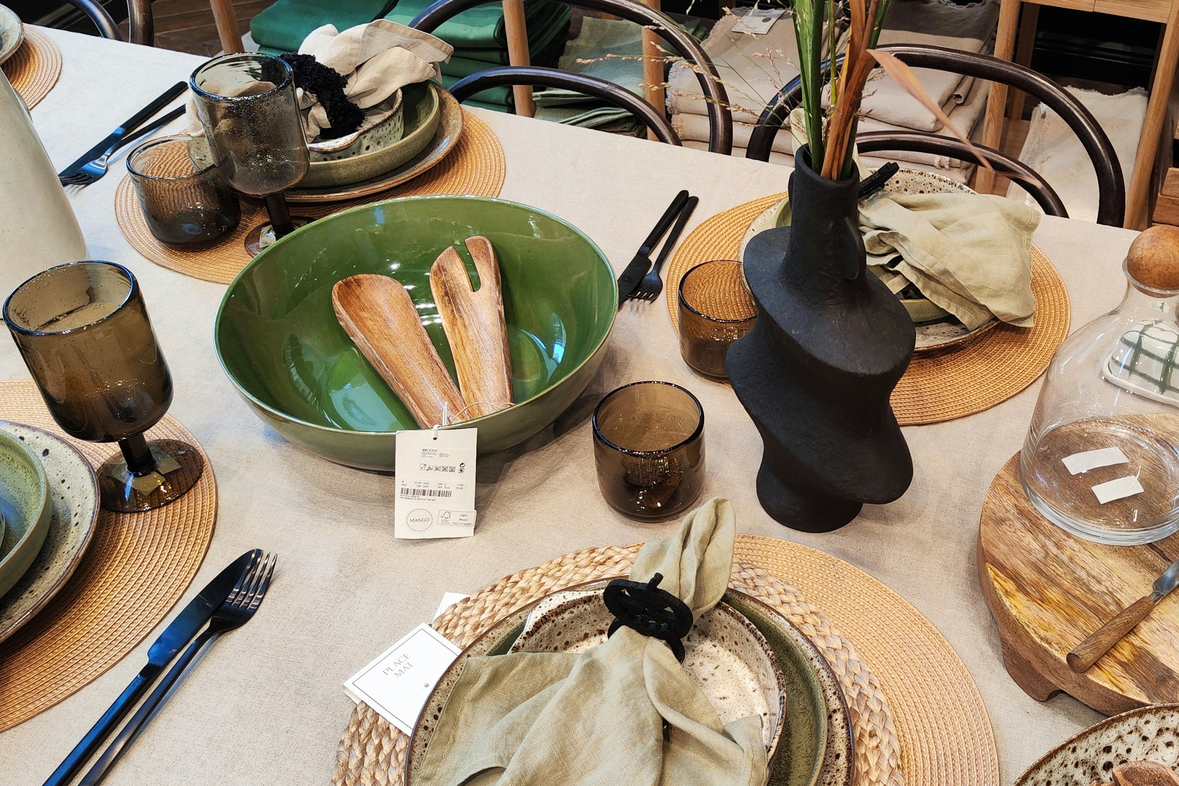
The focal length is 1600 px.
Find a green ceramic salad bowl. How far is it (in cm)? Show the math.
Location: (405, 247)
Opposite edges: (215, 352), (614, 288)
Size in the image = √((614 − 215)² + (352 − 288)²) = 404 px
True size ≈ 32.8 cm
Distance from the camera = focal length × true size / size in the image = 1600 × 32.8 / 404 = 129.9 cm
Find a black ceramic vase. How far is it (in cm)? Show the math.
Location: (823, 363)
Opposite edges: (801, 150), (830, 527)
Size in the image = √((830 − 801)² + (527 − 150)²) = 378 px
True size ≈ 25.4 cm
Distance from the camera = focal length × true size / size in the image = 1600 × 25.4 / 378 = 107.5 cm
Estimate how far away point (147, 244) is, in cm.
144.3
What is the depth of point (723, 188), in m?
1.54
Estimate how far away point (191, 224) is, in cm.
142.2
